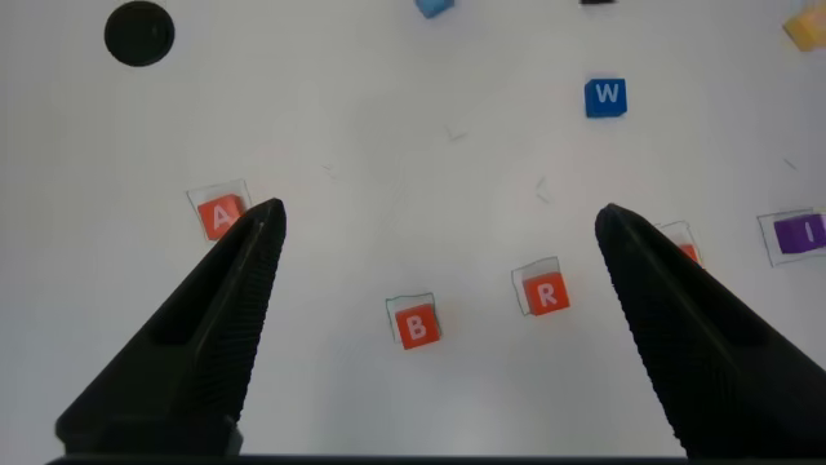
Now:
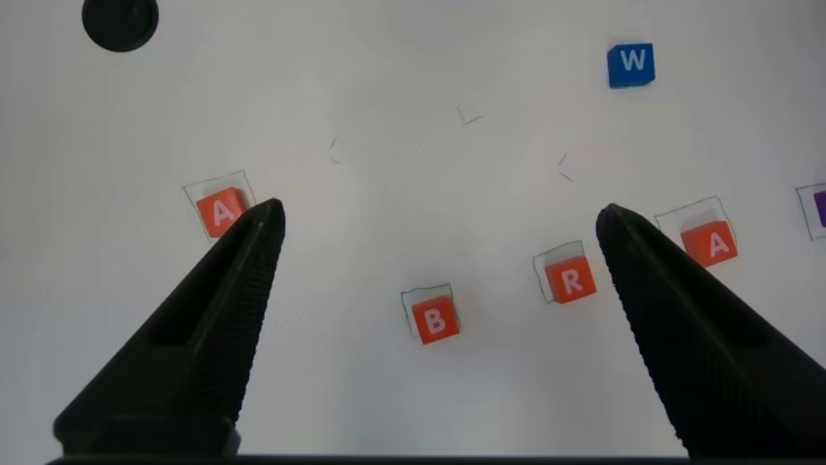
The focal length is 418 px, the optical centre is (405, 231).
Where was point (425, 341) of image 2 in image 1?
[407, 346]
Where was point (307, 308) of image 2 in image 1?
[297, 310]
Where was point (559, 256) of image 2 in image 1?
[536, 271]
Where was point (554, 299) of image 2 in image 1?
[530, 311]
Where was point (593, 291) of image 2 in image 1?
[566, 305]
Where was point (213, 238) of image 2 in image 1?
[212, 240]
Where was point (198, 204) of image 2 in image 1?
[199, 209]
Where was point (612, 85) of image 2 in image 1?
[588, 115]
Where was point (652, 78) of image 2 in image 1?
[624, 110]
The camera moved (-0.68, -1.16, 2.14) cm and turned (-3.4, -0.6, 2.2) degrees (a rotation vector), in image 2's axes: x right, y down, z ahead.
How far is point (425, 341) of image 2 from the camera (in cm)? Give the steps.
Match in image 1: (407, 346)
Lens distortion: small
With the camera's turn undone = (407, 346) rotated by (3.4, 0.6, -2.2) degrees = (415, 319)
Disparity in y = 319 − 341 = -22 px
Pixels from centre = 319 − 231 = 88 px
Depth = (focal length × move down − pixels from centre × move ahead) ÷ disparity = (418 × (-1.16) − 88 × 2.14) ÷ (-22) = (-484.88 − 188.32) ÷ (-22) = -673.2 ÷ (-22) = 30.6 cm
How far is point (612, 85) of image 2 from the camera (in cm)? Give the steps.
Match in image 1: (588, 115)
Lens distortion: small
With the camera's turn undone = (588, 115) rotated by (3.4, 0.6, -2.2) degrees = (592, 80)
Disparity in x = 592 − 612 = -20 px
Pixels from centre = 592 − 405 = 187 px
Depth = (focal length × move right − pixels from centre × move ahead) ÷ disparity = (418 × (-0.68) − 187 × 2.14) ÷ (-20) = (-284.24 − 400.18) ÷ (-20) = -684.42 ÷ (-20) = 34.2 cm
